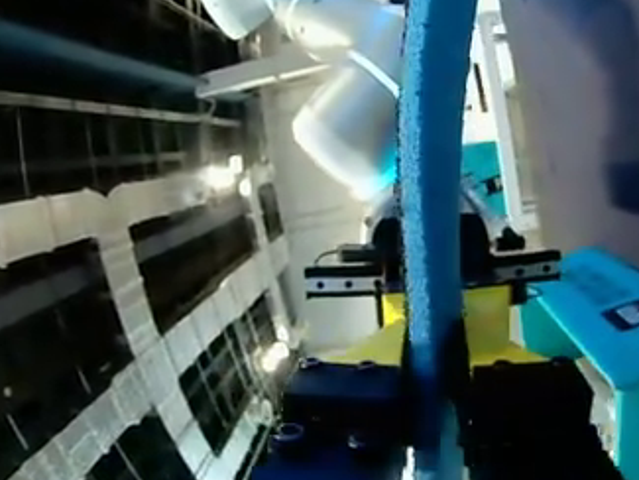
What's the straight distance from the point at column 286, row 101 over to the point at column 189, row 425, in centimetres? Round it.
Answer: 574 cm
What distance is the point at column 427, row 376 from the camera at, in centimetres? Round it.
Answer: 9 cm
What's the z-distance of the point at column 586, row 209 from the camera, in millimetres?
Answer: 553 mm
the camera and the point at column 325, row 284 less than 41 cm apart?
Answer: Yes
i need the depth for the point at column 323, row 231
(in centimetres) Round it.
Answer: 832 cm
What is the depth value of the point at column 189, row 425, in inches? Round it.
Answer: 213 in
